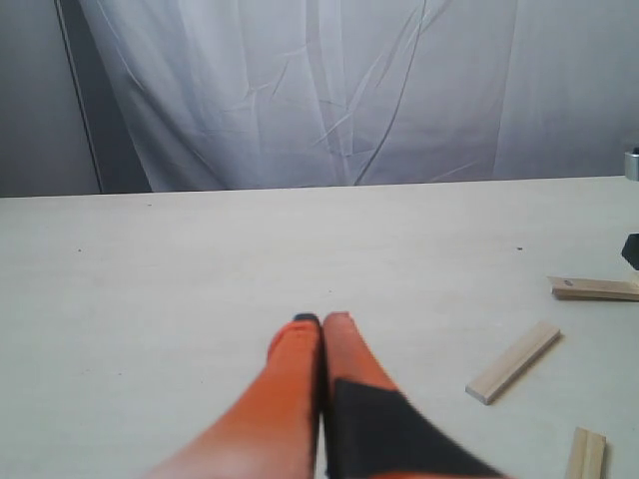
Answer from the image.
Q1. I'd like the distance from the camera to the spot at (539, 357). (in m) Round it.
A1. 0.39

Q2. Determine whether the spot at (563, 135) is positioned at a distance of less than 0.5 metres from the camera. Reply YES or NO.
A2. NO

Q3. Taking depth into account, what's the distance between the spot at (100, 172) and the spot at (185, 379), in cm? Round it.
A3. 80

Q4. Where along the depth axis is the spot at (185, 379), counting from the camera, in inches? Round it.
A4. 15

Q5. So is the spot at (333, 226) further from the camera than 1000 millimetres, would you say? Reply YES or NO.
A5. NO

